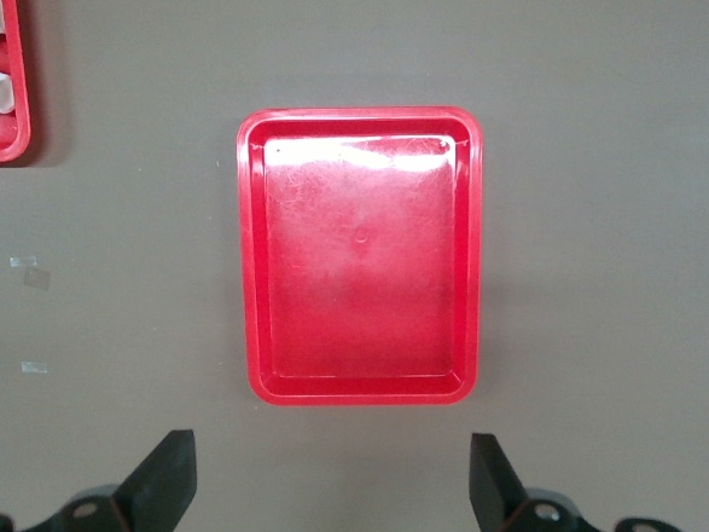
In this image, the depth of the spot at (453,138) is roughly 52 centimetres.
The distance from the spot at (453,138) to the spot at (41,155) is 47 centimetres.
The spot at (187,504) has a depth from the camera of 14 centimetres.
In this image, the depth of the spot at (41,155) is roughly 55 centimetres.
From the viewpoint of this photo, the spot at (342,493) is 59 centimetres away.
